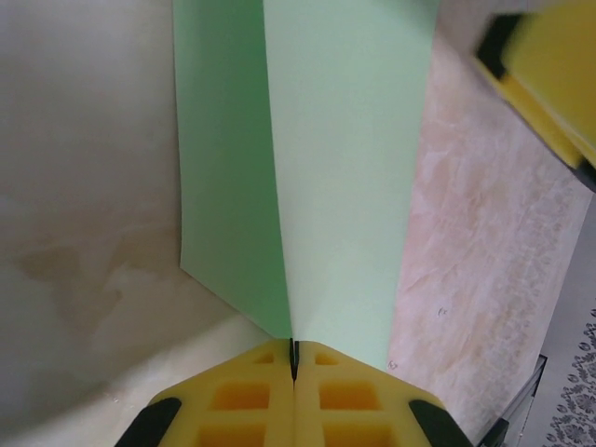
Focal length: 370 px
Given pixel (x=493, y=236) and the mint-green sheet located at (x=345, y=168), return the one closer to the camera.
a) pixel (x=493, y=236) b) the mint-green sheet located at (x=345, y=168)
b) the mint-green sheet located at (x=345, y=168)

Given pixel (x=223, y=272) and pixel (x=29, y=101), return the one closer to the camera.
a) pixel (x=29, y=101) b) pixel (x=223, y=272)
a) pixel (x=29, y=101)

